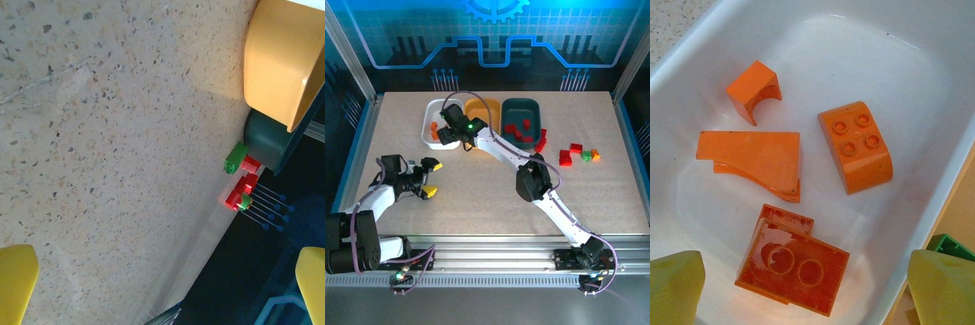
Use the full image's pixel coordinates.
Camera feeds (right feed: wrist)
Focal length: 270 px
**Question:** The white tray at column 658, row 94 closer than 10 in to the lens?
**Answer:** Yes.

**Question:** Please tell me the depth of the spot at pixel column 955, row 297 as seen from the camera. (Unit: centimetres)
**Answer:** Around 6.8 cm.

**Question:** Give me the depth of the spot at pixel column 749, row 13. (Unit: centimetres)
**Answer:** Depth: 18.3 cm.

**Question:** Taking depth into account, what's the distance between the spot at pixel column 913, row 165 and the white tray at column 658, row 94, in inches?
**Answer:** Somewhere around 6.6 in.

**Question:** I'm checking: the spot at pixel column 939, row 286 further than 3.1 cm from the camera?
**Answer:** Yes.

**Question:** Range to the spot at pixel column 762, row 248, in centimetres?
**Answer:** Around 12.9 cm.

